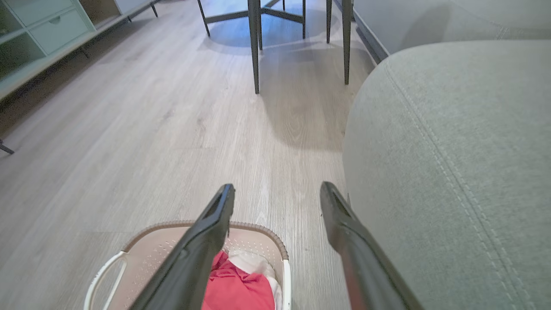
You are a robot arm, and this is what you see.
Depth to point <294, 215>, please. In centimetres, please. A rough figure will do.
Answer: About 53 centimetres
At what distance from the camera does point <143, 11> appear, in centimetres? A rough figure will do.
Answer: About 247 centimetres
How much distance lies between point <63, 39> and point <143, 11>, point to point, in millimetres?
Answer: About 1556 millimetres
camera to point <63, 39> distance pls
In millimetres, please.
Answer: About 1274 millimetres
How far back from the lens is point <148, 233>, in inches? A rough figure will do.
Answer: About 15 inches
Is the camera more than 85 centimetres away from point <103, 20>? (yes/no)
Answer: Yes
